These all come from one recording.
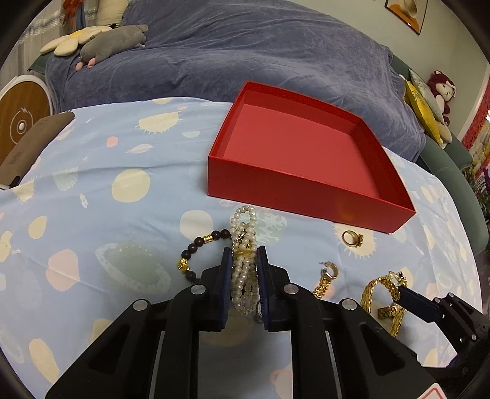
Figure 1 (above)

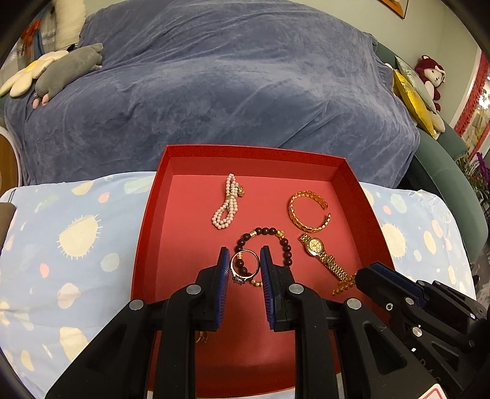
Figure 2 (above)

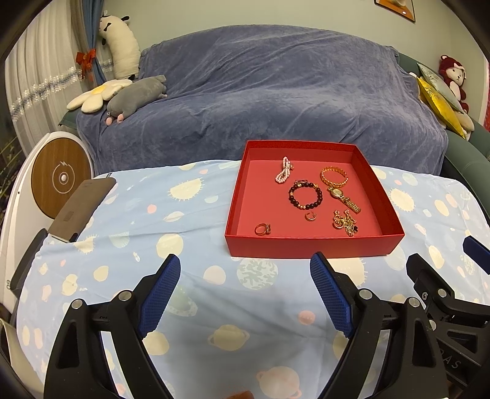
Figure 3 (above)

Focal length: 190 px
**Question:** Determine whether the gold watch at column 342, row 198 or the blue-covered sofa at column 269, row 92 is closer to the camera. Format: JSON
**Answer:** {"answer": "gold watch"}

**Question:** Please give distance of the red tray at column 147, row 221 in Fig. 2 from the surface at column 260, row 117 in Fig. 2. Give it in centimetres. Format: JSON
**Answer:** {"answer_cm": 54.5}

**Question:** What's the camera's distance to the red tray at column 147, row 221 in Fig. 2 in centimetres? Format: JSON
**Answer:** {"answer_cm": 15.0}

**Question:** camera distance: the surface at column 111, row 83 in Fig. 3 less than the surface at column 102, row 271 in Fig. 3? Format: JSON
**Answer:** {"answer": false}

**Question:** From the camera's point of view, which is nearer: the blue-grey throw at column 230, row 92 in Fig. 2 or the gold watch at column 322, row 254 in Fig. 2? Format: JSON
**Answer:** {"answer": "gold watch"}

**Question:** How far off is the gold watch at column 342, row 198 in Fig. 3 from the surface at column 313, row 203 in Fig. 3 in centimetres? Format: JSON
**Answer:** {"answer_cm": 5.7}

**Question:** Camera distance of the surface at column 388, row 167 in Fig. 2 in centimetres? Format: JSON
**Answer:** {"answer_cm": 75.4}

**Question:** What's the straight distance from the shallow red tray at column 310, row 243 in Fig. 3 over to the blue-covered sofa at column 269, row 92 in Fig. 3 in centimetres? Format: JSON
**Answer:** {"answer_cm": 88.5}

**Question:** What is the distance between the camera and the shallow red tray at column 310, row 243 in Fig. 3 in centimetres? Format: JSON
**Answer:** {"answer_cm": 21.1}

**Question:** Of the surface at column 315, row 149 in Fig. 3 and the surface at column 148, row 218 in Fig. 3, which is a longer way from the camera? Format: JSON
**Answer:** {"answer": "surface at column 315, row 149 in Fig. 3"}

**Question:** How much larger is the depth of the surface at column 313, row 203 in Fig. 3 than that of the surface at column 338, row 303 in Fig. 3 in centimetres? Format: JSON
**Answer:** {"answer_cm": 23.3}

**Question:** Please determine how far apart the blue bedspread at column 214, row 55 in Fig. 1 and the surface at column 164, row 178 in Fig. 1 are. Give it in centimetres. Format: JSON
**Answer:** {"answer_cm": 74.7}

